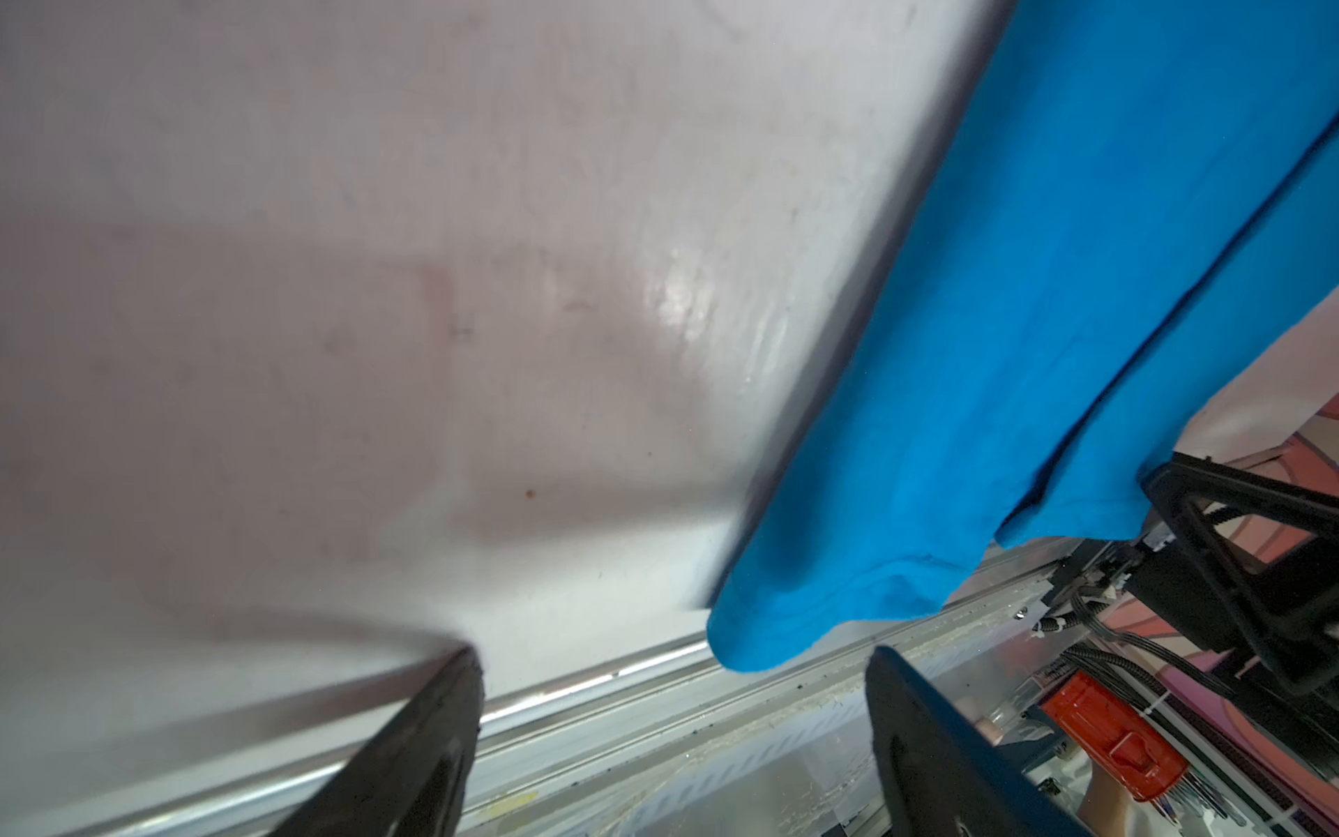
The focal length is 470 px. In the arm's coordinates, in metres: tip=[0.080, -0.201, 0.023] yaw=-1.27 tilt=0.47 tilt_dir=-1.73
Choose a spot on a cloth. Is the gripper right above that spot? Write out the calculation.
Cloth: at (1146, 111)
Where the gripper would land: (634, 597)
Gap right in the picture ≈ 0.085 m
Gap up in the picture ≈ 0.088 m
Picture right, in the arm's axes = (cos(yaw), sin(yaw)) = (cos(-1.27), sin(-1.27)) = (0.296, -0.955)
Picture up, in the arm's axes = (-sin(yaw), cos(yaw)) = (0.955, 0.296)
Move = gap right * picture right + gap up * picture up = 0.085 * (0.296, -0.955) + 0.088 * (0.955, 0.296) = (0.109, -0.055) m
New position = tip + move = (0.080, -0.201) + (0.109, -0.055) = (0.189, -0.256) m
Distance to move = sqrt(0.109^2 + (-0.055)^2) = 0.122 m
Lined up (within 0.02 m)? 0.122 >= 0.02, so no
